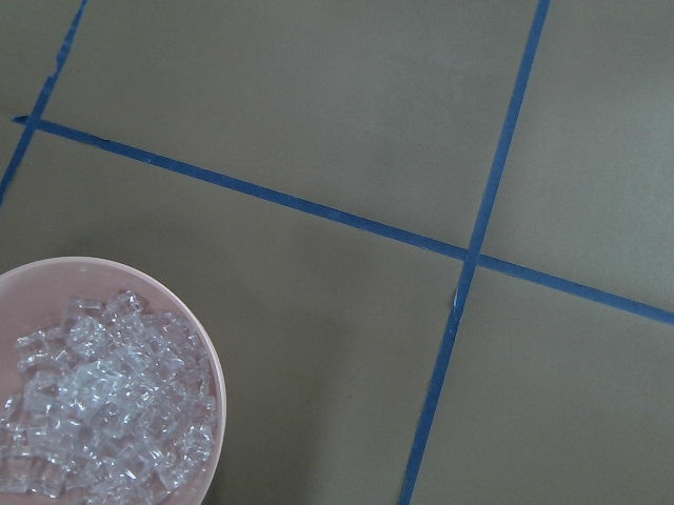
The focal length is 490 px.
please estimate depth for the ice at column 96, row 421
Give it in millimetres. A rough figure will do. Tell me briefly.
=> Approximately 347 mm.
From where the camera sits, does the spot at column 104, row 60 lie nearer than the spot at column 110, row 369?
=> no
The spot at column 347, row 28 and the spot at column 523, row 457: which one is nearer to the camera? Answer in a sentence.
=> I'd say the spot at column 523, row 457.
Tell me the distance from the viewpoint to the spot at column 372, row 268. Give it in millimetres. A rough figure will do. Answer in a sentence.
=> The depth is 408 mm.
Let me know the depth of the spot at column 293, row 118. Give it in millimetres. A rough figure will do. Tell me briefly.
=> 431 mm or so.
